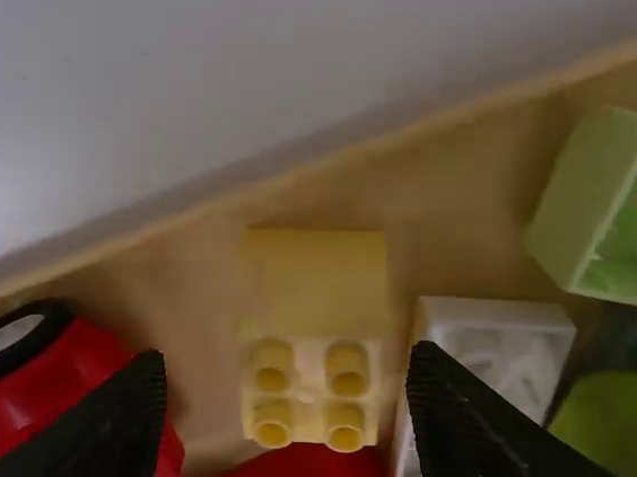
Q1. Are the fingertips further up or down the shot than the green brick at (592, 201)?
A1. In the shot, the fingertips appear further down.

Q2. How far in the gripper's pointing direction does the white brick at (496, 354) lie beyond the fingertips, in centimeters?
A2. 0.9 centimeters from the fingertips.

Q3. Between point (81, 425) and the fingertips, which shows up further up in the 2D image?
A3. The fingertips are further up in the 2D image.

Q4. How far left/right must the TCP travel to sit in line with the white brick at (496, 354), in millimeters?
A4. Should be 50 millimeters right.

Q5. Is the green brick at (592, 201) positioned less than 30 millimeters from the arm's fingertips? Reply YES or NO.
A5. NO

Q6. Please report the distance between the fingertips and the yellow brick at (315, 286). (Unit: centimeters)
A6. 1.9 centimeters.

